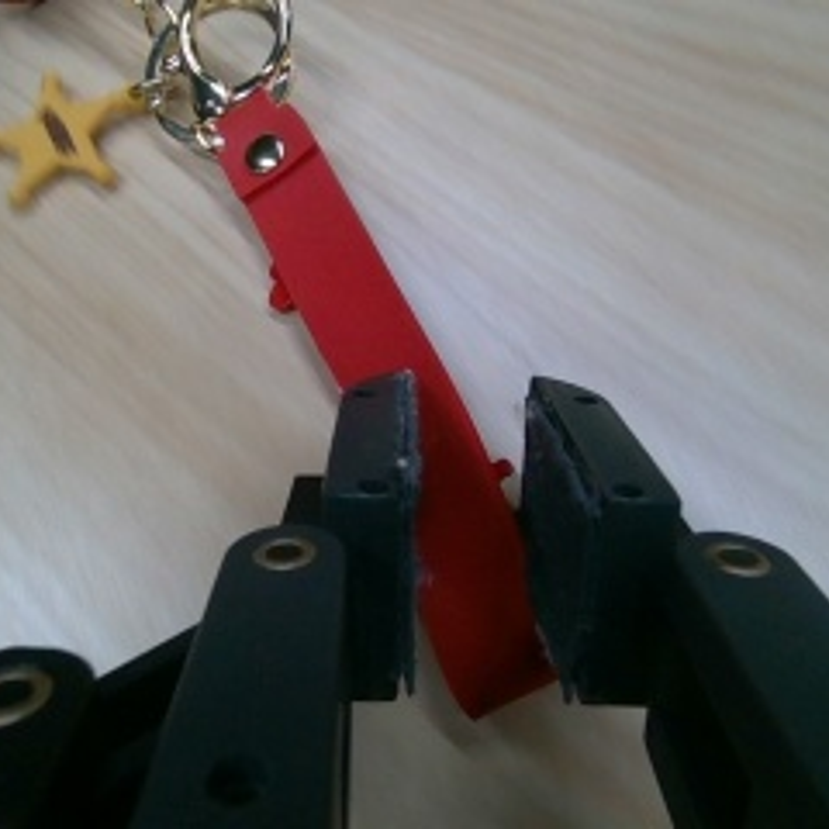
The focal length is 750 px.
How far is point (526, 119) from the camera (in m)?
0.14
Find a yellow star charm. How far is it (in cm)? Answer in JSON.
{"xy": [60, 132], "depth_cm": 14.3}
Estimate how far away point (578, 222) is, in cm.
13.2
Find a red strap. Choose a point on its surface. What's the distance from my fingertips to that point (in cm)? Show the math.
Where the fingertips would meet: at (465, 457), depth ≈ 11.2 cm
Red strap: at (367, 312), depth ≈ 10.3 cm
Forward = object depth - fingertip depth = 10.3 - 11.2 = -0.9 cm
Right of the fingertips ≈ -1.4 cm
Down from the fingertips ≈ -2.0 cm
Straight-line distance = √(forward² + right² + down²) = √((-0.9)² + (-1.4)² + (-2.0)²) = 2.6 cm
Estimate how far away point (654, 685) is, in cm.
7.4
